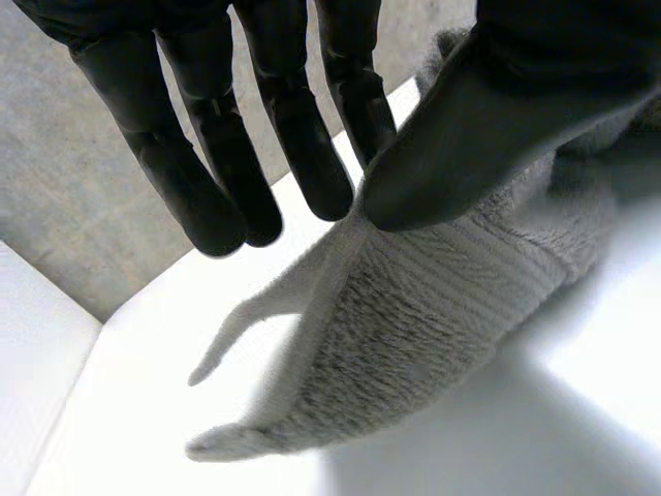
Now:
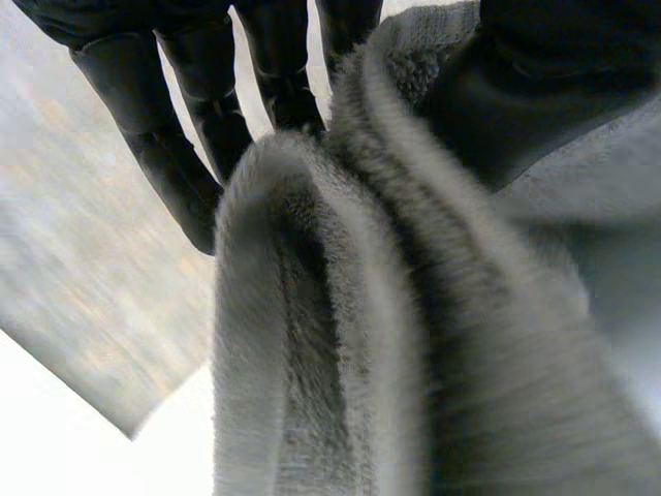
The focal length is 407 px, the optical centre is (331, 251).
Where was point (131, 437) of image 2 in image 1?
[105, 323]
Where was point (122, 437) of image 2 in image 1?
[95, 322]
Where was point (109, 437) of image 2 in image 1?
[80, 320]
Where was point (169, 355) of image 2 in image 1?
[139, 248]
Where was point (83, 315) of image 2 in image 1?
[49, 200]
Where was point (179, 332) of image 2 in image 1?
[149, 225]
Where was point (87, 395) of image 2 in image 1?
[55, 280]
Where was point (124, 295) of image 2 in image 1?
[92, 183]
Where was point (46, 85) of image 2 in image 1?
out of view
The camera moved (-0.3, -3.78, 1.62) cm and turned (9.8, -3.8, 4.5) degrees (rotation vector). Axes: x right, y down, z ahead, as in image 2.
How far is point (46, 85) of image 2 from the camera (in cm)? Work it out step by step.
Match in image 1: out of view, so can't triangulate
Depth ~ 57.3 cm
